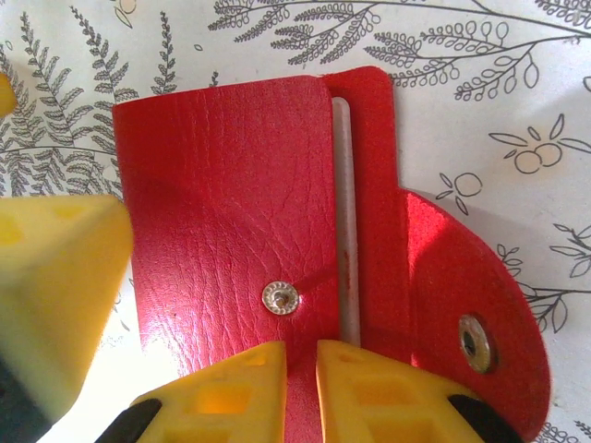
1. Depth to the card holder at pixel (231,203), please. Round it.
around 4 in
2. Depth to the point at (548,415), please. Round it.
around 3 in
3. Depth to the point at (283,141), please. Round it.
around 4 in
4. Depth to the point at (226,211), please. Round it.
around 4 in
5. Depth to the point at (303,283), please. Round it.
around 4 in
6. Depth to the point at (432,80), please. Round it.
around 3 in
